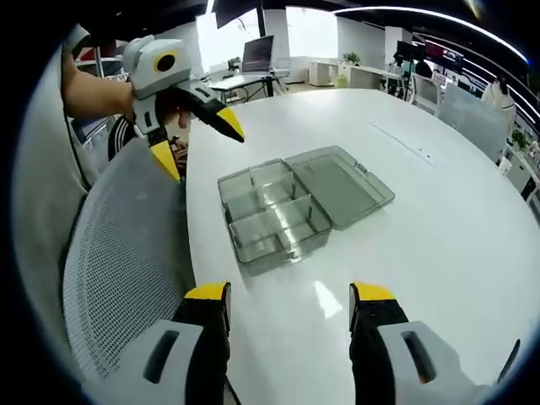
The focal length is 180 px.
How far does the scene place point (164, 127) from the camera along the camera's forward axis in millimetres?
145

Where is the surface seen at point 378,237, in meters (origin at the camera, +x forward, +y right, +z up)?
(0.236, 0.141, -0.047)

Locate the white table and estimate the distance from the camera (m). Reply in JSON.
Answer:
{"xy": [422, 253], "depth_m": 0.205}

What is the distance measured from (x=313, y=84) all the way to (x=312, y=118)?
15.052ft

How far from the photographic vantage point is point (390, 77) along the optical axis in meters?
2.47

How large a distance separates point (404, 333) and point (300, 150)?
400mm

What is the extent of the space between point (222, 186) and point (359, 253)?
9.16 inches

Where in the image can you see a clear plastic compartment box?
(268,220)

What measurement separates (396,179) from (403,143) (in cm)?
19.8

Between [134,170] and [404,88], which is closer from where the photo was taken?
[134,170]

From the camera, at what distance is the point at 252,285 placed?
208mm

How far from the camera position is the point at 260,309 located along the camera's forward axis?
187 millimetres

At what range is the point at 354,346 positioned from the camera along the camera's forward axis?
6.0cm

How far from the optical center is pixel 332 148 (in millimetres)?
332

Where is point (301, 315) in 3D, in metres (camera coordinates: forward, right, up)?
(0.179, 0.021, -0.127)

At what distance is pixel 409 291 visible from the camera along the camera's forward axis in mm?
173

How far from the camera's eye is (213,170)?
1.251 feet

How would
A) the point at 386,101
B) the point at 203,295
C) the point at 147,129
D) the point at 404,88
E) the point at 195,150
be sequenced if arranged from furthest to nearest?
the point at 404,88 → the point at 386,101 → the point at 195,150 → the point at 147,129 → the point at 203,295

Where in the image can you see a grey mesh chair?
(118,270)

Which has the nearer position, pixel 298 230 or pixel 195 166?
pixel 298 230
